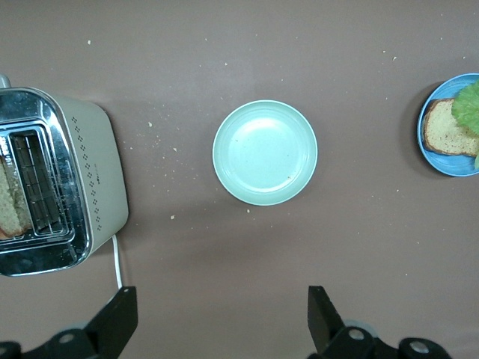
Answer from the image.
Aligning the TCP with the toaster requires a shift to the left.
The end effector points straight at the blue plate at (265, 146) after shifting 5.5 cm right and 9.8 cm up.
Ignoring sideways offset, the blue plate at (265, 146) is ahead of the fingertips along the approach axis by 40.9 cm.
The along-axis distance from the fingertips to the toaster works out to 21.6 cm.
